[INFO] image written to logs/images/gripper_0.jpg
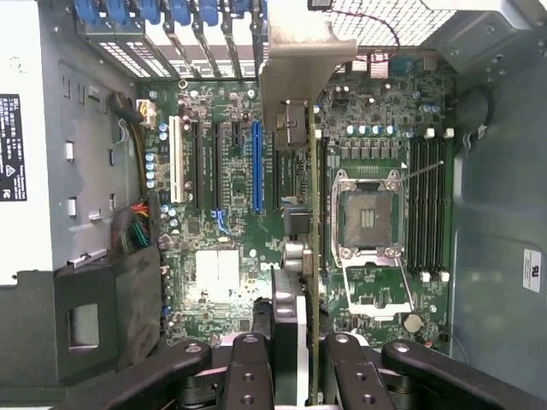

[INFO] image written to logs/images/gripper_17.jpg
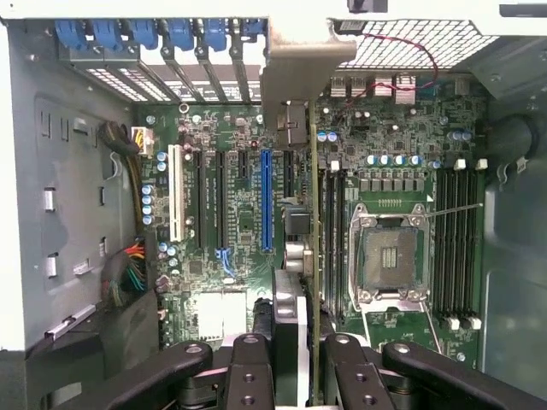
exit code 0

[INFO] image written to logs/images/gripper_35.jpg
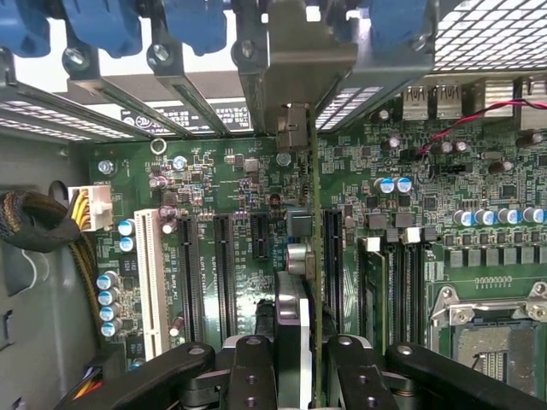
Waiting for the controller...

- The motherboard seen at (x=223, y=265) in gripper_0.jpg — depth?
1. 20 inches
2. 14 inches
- 2
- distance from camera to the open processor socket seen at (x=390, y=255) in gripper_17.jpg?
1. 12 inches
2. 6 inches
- 1
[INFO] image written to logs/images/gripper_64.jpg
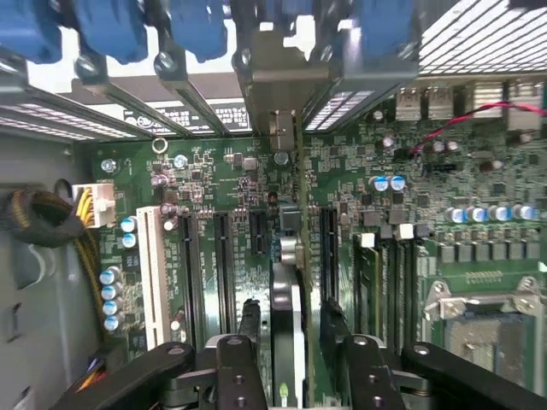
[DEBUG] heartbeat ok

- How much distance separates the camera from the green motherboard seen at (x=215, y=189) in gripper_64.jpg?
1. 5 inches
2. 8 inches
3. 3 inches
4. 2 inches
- 2
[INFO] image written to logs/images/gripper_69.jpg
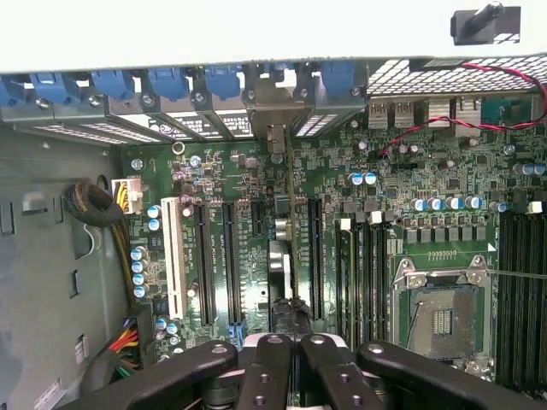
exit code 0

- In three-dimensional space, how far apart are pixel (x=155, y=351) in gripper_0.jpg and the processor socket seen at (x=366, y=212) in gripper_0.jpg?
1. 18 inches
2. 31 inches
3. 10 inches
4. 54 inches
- 3
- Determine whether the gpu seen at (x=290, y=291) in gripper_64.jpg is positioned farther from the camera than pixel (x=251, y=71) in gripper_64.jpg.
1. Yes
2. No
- 1
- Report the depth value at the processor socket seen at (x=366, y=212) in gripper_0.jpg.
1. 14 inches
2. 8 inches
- 1
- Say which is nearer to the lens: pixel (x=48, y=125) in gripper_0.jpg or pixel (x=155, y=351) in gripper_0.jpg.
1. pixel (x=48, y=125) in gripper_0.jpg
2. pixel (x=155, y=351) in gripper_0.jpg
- 1
